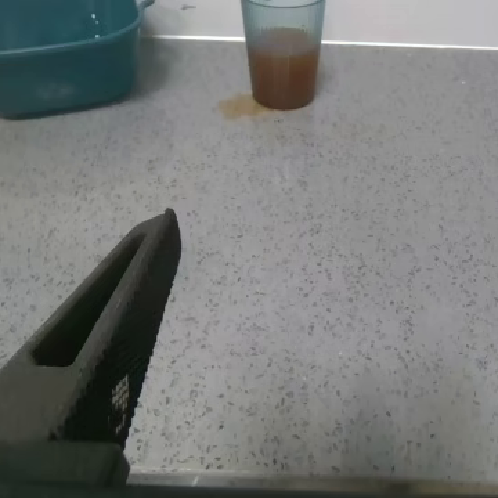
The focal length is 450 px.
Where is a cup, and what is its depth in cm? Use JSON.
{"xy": [284, 21], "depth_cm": 41.7}
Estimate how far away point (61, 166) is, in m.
0.41
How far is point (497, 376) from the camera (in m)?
0.28
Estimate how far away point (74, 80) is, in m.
0.44
